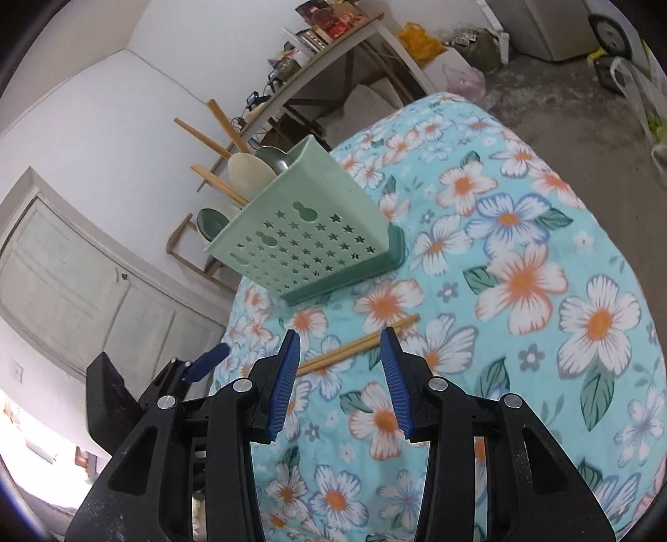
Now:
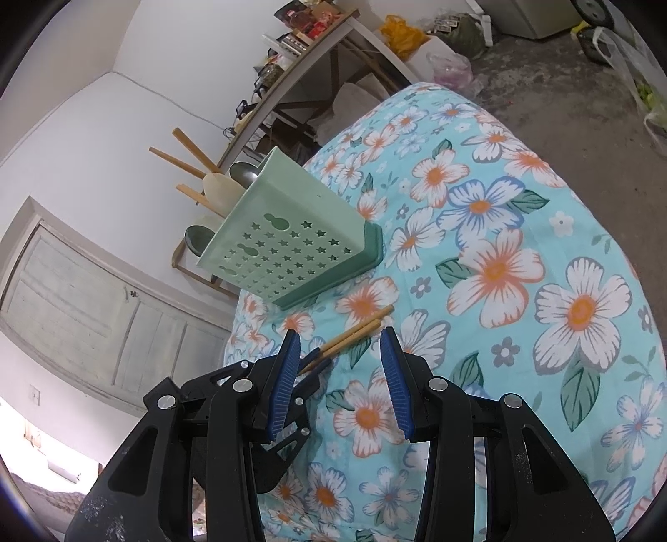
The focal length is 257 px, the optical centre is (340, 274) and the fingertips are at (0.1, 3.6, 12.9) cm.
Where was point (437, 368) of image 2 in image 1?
[465, 371]
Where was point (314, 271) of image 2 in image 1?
[331, 267]
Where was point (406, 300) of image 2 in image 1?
[431, 303]
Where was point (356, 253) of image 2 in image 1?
[379, 253]
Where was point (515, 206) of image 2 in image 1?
[542, 222]
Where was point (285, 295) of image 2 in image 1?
[295, 290]
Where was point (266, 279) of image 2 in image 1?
[278, 272]
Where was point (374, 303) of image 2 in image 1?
[396, 305]
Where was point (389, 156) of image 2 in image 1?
[413, 161]
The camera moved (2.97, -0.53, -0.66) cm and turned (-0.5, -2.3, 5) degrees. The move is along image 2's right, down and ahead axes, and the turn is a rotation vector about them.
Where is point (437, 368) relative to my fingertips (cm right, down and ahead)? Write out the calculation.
Same point in image 1: (465, 371)
Lens distortion: too large to triangulate
Depth by eye ~ 14.8 cm
Right of the camera ~ 6.2 cm
Down from the camera ~ 6.0 cm
Offset = (right, down, depth) - fingertips = (6.2, 6.0, 14.8) - (0.1, 3.6, 12.9) = (6.1, 2.4, 1.9) cm
Would the fingertips close on that exact spot? no
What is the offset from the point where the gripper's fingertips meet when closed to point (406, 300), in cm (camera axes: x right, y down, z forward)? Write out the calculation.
Same point in image 1: (431, 303)
Lens distortion: too large to triangulate
Depth by eye ~ 19.5 cm
Right of the camera = (x - centre x) * depth / focal length = (406 - 340) * 19.5 / 257 = 5.0 cm
Down from the camera = (y - centre y) * depth / focal length = (300 - 274) * 19.5 / 257 = 2.0 cm
Offset = (right, down, depth) - fingertips = (5.0, 2.0, 19.5) - (0.1, 3.6, 12.9) = (4.9, -1.6, 6.6) cm
Would the fingertips close on that exact spot? no
